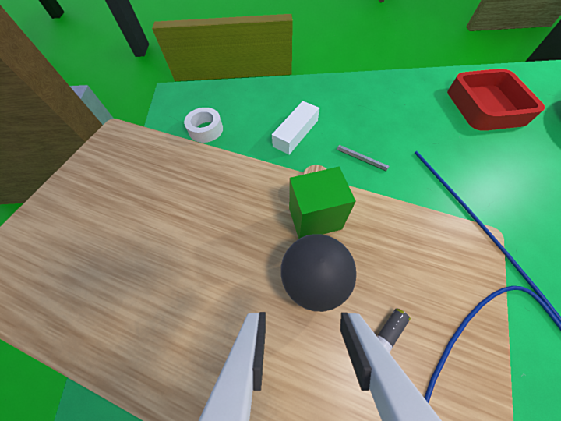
**Question:** If the gripper moves 0.2 metres in the direction it points, is it still short of the ball located at (318,273), or not? Answer yes or no.
**Answer:** no

**Question:** how much left or right till im lined up with the ball located at (318,273)
Give it in metres. A rough figure will do.
**Answer:** right by 0.02 metres

**Question:** from the fingertips, is the battery located at (393,328) under 0.3 metres away
Answer yes or no.
**Answer:** yes

**Question:** Is the driver bit located at (363,157) less than 0.1 metres from the gripper's fingertips? Answer yes or no.
**Answer:** no

